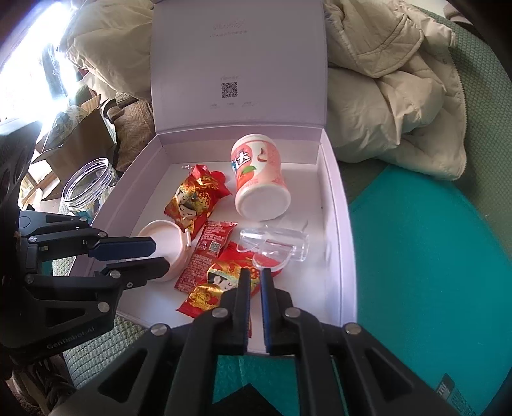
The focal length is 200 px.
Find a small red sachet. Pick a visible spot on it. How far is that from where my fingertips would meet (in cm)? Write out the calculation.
Where the fingertips would meet: at (255, 274), depth ≈ 12.9 cm
Small red sachet: at (196, 197), depth ≈ 18.3 cm
Forward = object depth - fingertip depth = 18.3 - 12.9 = 5.4 cm
Right of the fingertips ≈ -5.7 cm
Down from the fingertips ≈ -5.9 cm
Straight-line distance = √(forward² + right² + down²) = √(5.4² + (-5.7)² + (-5.9)²) = 9.8 cm
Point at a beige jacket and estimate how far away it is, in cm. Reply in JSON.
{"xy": [397, 106], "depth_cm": 16.4}
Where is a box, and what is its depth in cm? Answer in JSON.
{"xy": [253, 57], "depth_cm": 16.2}
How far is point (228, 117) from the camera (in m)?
0.208
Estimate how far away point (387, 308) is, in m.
0.132
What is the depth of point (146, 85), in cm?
19.2
